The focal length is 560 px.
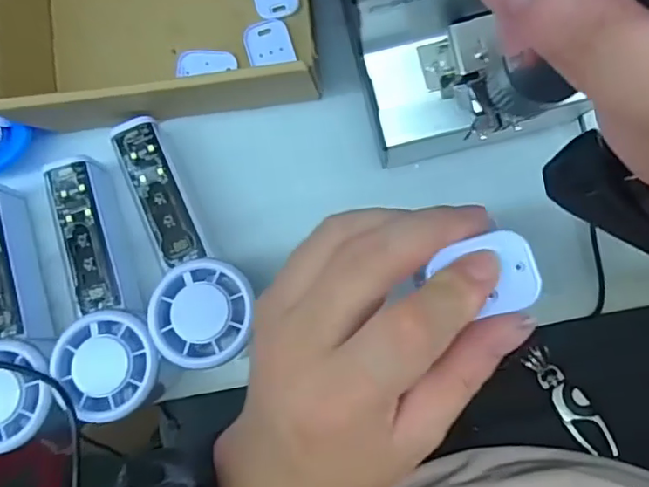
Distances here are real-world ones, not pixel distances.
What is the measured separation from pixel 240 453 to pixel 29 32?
290mm

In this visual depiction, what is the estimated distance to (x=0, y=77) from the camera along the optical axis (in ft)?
1.05

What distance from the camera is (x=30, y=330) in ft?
1.13

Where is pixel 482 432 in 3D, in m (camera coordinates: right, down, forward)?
(0.108, 0.126, 0.389)

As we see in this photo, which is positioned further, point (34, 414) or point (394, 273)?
point (34, 414)

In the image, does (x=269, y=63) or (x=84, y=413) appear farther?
(x=269, y=63)

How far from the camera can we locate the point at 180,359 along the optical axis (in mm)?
305

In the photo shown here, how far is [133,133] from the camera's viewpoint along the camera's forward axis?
341 millimetres

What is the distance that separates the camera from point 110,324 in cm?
31.9

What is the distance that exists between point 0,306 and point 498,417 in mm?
325

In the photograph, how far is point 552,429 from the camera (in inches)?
15.56

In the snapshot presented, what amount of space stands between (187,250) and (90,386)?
0.09m

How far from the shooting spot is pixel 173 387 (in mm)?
375

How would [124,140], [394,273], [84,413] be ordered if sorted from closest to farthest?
1. [394,273]
2. [84,413]
3. [124,140]

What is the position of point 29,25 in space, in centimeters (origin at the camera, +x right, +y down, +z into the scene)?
(-18.9, -14.1, 35.1)

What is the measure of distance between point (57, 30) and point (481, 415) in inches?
15.45

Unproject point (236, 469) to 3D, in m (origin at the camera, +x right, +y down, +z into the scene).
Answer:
(-0.036, 0.093, 0.246)

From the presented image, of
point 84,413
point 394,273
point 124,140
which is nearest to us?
point 394,273

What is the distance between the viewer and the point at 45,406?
317mm

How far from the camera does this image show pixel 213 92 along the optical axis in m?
0.36

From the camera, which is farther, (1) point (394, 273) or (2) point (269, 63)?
(2) point (269, 63)

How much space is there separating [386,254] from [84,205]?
22.5cm

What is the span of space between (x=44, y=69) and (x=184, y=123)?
0.10 metres
